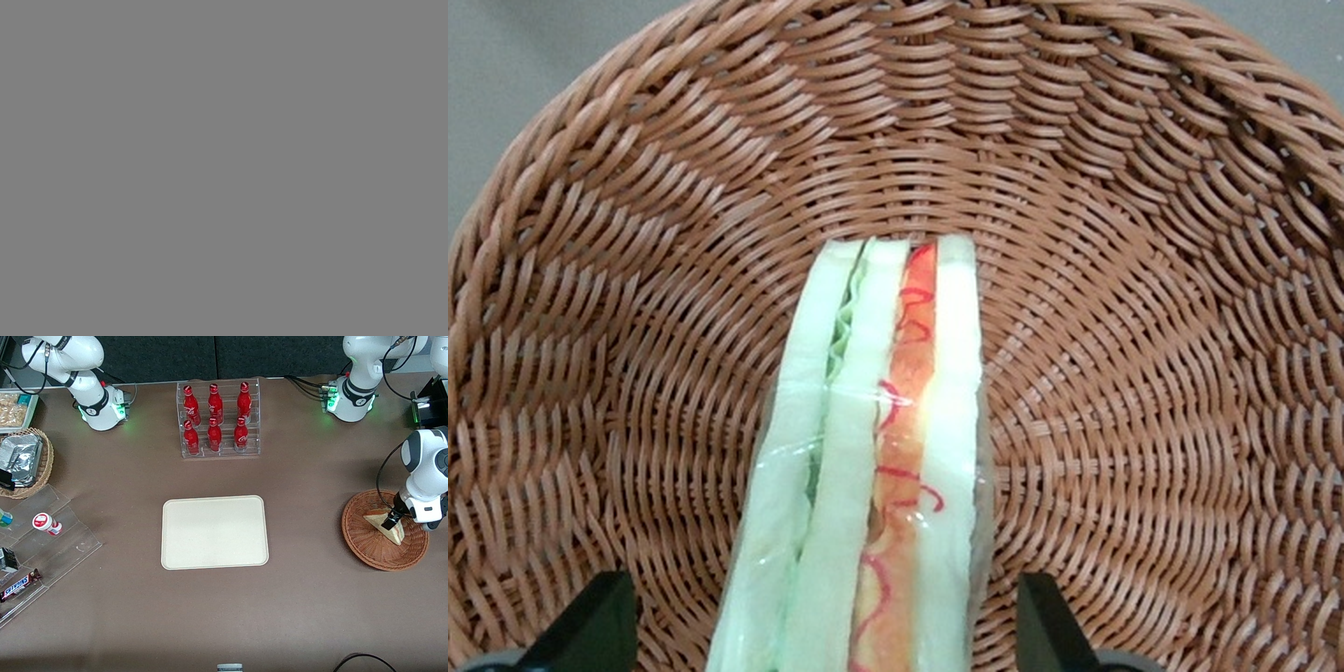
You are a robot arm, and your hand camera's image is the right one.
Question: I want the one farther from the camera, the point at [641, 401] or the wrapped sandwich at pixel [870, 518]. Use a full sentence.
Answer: For the point at [641, 401] versus the wrapped sandwich at pixel [870, 518], the deeper object is the point at [641, 401].

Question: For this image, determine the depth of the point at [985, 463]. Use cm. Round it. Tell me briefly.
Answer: The point at [985, 463] sits 16 cm from the camera.

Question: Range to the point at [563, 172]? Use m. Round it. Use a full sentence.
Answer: The estimated depth of the point at [563, 172] from the camera is 0.19 m.

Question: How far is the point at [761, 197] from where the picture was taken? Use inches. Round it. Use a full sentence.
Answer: The z-distance from the camera to the point at [761, 197] is 9 in.

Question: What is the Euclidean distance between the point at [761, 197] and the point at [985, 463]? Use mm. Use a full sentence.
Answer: The real-world distance between the point at [761, 197] and the point at [985, 463] is approximately 118 mm.

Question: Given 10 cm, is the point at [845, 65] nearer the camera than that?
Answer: No

